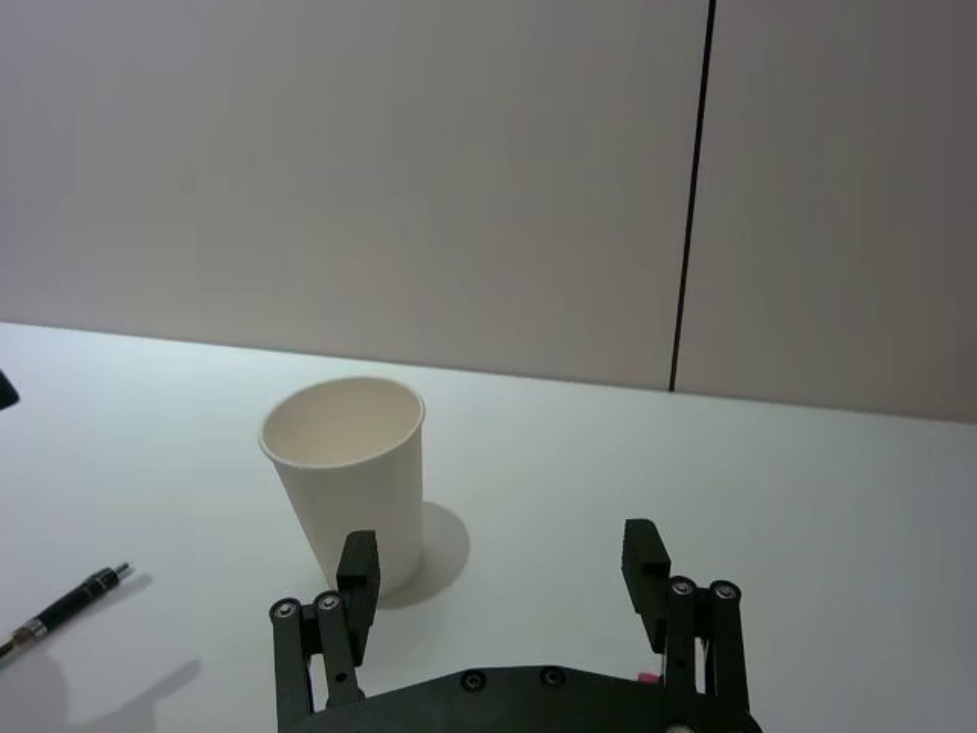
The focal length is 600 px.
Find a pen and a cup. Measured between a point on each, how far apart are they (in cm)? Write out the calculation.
Pen: pixel (107, 579), depth: about 37.6 cm
Cup: pixel (341, 442), depth: about 37.2 cm
Difference across the image: about 17.3 cm
Depth difference = 37.6 - 37.2 = 0.4 cm
Straight-line distance = sqrt(difference across the image^2 + depth difference^2) = sqrt(17.3^2 + 0.4^2) = 17.3 cm
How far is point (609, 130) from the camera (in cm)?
43.8
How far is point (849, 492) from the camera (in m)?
0.410
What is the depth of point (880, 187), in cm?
40.5
